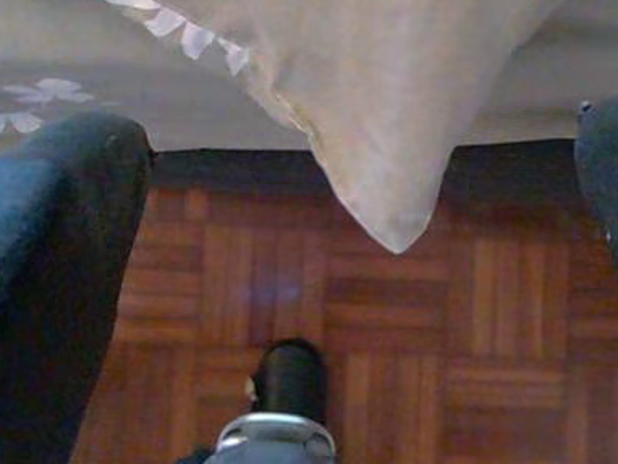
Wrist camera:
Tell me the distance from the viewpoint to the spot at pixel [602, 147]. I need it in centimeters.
~9.0 cm
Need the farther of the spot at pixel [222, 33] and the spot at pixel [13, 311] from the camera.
The spot at pixel [222, 33]
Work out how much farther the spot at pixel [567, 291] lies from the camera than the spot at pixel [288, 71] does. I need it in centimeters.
~55.1 cm
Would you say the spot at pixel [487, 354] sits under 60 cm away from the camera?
No
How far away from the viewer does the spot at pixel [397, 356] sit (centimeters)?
~80.5 cm
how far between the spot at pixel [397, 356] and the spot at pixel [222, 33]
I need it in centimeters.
~64.0 cm
